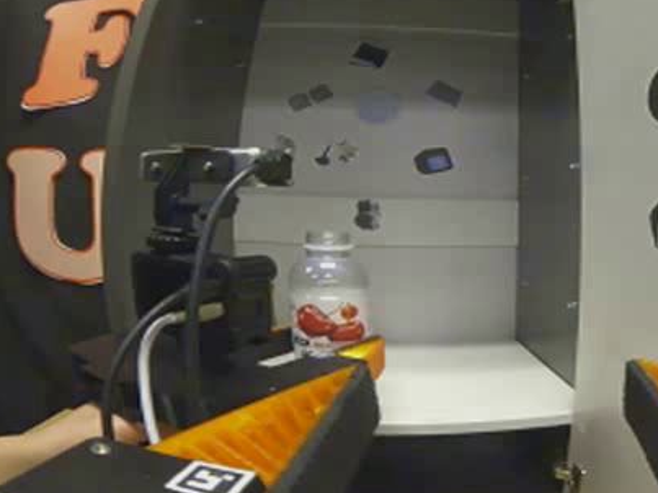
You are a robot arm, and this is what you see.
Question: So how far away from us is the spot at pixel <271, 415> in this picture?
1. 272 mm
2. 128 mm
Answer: 2

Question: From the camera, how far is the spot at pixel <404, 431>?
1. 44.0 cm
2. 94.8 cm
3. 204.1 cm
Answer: 1

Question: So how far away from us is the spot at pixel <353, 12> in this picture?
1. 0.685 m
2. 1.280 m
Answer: 1

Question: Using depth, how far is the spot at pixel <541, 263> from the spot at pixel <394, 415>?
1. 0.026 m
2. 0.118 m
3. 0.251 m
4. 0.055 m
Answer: 3

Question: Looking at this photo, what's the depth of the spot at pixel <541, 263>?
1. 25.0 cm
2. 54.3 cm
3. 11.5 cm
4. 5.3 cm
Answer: 2

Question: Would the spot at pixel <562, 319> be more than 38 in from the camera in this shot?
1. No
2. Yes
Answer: 1

